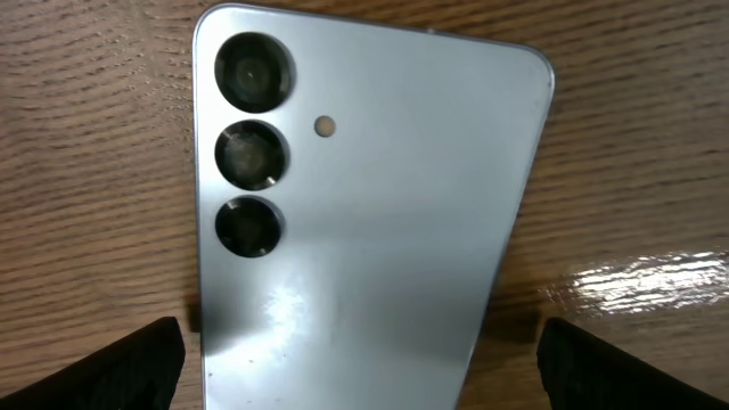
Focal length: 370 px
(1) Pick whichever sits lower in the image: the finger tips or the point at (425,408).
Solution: the point at (425,408)
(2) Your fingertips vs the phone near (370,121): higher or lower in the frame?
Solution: lower
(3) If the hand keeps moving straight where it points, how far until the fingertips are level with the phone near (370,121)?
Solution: 0.7 centimetres
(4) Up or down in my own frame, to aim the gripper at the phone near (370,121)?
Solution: up
